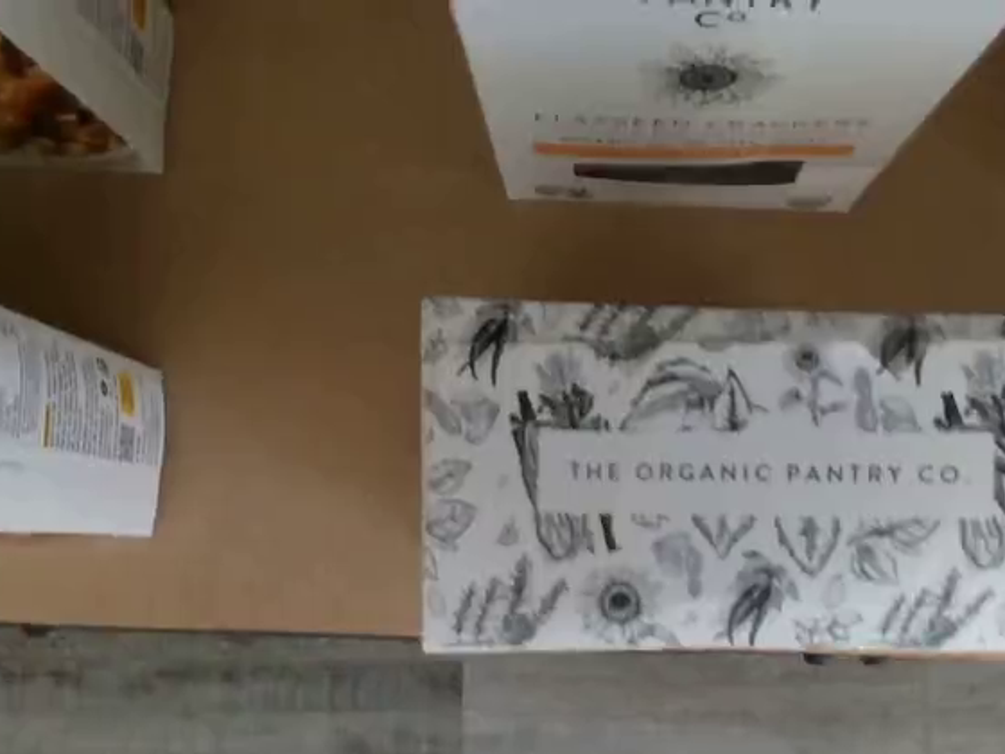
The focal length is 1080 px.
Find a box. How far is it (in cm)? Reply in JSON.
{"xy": [700, 103], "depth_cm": 28.1}
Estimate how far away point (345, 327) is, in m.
0.381
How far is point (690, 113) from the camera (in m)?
0.288
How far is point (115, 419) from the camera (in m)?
0.335
